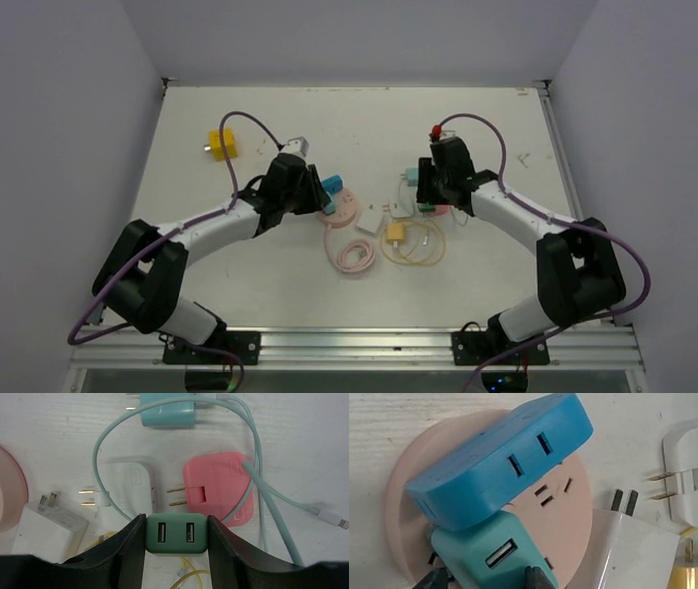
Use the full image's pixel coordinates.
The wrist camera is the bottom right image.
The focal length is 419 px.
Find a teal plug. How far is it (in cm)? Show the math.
Position in the image: (491, 561)
Endpoints: (464, 588), (530, 538)
Size in the image = √((530 − 464)² + (588 − 538)²) = 83 px
Physical size ≈ 2.9 cm
Depth = focal length × physical size / size in the image = 419 × 2.9 / 83 = 14.6 cm
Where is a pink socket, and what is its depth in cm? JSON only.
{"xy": [400, 513], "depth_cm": 17.1}
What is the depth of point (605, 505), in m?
0.255
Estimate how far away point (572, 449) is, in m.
0.138
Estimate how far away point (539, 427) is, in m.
0.132
